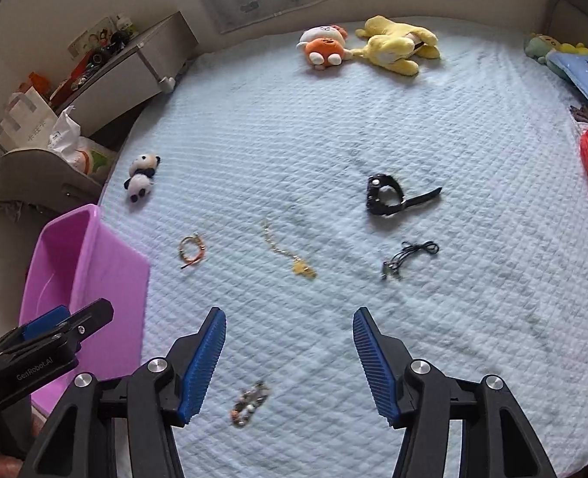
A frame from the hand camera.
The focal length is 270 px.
In this photo, of pixel (382, 106) and pixel (299, 370), the more distant one is pixel (382, 106).
From the camera's viewpoint, the closer of pixel (464, 358) and pixel (185, 186) is pixel (464, 358).
Comparing how far pixel (235, 329) and pixel (373, 435) are from the camera, the farther is pixel (235, 329).
Along the camera's viewing axis, pixel (148, 169) is fifty-seven centimetres out.
